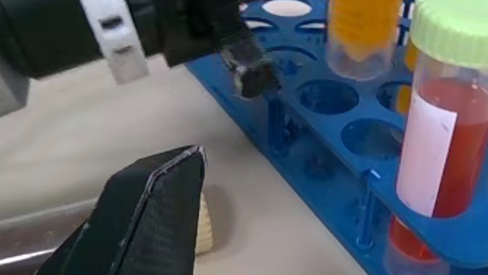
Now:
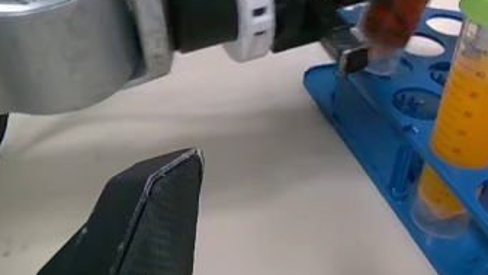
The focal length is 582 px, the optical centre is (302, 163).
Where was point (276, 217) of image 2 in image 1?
hidden
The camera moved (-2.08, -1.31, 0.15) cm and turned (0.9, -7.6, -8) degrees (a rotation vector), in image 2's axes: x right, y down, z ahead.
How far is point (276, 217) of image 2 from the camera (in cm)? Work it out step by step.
In image 1: hidden, so can't triangulate
Estimated depth ~ 26.0 cm
